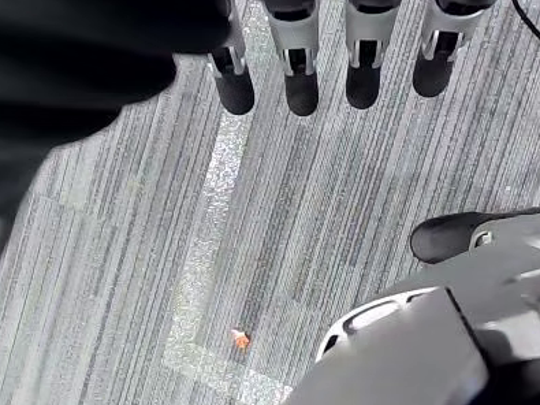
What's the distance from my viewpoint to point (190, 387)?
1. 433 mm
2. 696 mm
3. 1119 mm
2
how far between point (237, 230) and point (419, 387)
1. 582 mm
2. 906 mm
1
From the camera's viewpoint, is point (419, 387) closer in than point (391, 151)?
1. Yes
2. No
1
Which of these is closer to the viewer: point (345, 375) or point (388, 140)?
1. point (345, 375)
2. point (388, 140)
1
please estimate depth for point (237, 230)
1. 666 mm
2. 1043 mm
1
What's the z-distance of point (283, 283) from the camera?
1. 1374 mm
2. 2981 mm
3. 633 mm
3
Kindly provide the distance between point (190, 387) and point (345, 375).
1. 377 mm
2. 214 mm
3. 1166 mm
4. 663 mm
4
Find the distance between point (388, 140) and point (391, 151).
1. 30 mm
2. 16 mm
2
